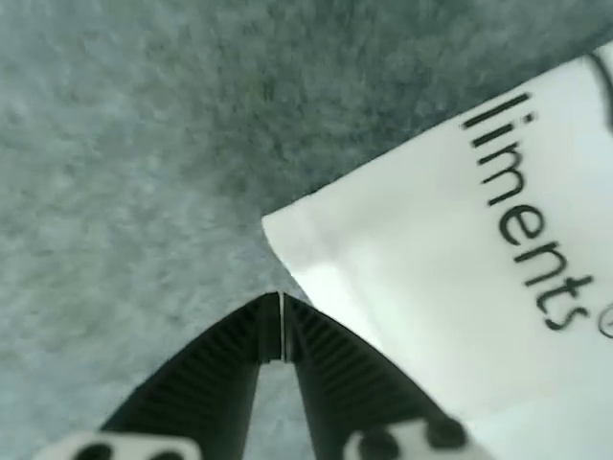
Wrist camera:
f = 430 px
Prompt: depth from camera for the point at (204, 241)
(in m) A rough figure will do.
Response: Approx. 0.15 meters.

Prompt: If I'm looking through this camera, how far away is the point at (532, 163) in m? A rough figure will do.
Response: Approx. 0.13 meters.

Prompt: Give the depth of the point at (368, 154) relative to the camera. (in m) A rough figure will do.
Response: Approx. 0.14 meters.

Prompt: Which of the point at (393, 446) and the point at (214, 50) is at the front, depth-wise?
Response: The point at (393, 446).

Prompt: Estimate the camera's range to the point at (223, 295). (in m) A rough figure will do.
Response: Approx. 0.16 meters.

